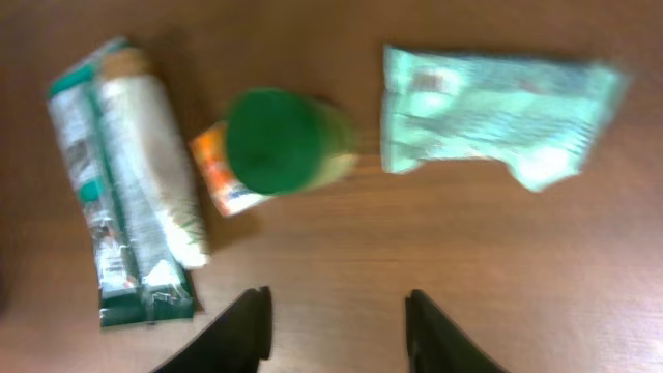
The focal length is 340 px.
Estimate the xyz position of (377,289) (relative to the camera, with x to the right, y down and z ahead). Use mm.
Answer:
(40, 84, 271)

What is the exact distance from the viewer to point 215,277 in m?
0.341

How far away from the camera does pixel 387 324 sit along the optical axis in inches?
10.63

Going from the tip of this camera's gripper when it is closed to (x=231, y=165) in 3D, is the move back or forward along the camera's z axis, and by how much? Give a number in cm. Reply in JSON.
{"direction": "forward", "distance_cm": 11.9}

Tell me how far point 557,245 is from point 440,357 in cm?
19.8

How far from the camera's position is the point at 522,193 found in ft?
0.728

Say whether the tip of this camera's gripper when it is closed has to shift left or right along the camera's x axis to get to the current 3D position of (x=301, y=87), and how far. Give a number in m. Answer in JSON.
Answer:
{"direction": "left", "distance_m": 0.022}

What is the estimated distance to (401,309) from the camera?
0.867 feet

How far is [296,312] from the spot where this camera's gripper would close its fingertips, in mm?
227

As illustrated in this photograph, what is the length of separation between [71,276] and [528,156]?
54.5cm

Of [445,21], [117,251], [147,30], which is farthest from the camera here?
[117,251]

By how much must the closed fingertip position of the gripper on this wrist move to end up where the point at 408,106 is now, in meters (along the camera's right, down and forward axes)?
(0.053, -0.087, 0.127)

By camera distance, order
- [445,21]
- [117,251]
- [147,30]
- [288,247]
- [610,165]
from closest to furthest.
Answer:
[610,165] < [445,21] < [288,247] < [147,30] < [117,251]

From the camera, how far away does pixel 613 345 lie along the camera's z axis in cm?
21.0

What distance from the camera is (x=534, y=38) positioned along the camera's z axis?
0.211 metres

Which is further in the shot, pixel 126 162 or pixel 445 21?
pixel 126 162

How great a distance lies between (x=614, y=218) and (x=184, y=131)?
0.356m

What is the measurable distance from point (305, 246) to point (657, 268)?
23.6 centimetres

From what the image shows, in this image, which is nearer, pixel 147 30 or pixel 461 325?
pixel 461 325

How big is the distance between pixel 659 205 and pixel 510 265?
0.088 m

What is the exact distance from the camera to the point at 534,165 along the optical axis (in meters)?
0.180

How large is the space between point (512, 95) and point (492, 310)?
14.8cm

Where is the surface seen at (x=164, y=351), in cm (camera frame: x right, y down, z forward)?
(-19.1, 19.3, 38.7)

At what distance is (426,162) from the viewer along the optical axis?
245 millimetres

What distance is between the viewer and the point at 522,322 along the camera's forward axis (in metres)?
0.230

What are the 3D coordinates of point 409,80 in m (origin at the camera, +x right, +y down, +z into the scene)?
(0.053, -0.069, 0.220)

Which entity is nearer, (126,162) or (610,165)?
(610,165)
